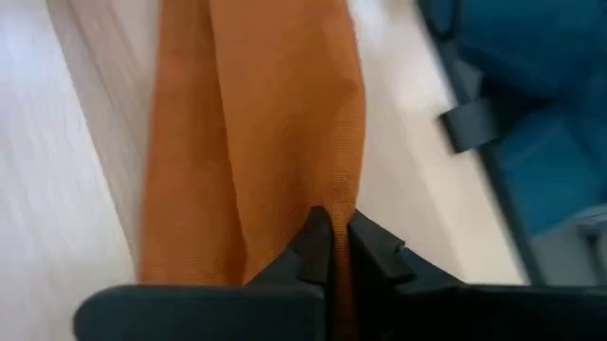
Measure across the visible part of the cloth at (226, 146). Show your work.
Real span ≈ 7.8 cm
Opposite edges: (149, 141), (360, 157)
Span in the image = √((360 − 149)² + (157 − 141)²) = 212 px
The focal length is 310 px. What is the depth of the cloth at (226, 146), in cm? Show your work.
Depth = focal length × real span / span in the image = 310 × 7.8 / 212 = 11.4 cm
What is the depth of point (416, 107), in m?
0.172
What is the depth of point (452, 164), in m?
0.174
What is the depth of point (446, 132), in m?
0.177
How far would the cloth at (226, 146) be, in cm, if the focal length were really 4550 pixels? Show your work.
Depth = focal length × real span / span in the image = 4550 × 7.8 / 212 = 167.4 cm
